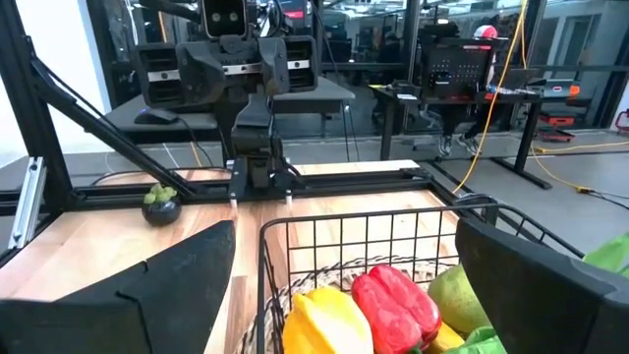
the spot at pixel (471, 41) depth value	2.1 metres
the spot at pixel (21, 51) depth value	0.5 metres
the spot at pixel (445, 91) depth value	2.2 metres
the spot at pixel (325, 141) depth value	3.6 metres
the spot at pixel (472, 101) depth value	2.3 metres
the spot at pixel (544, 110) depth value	3.8 metres
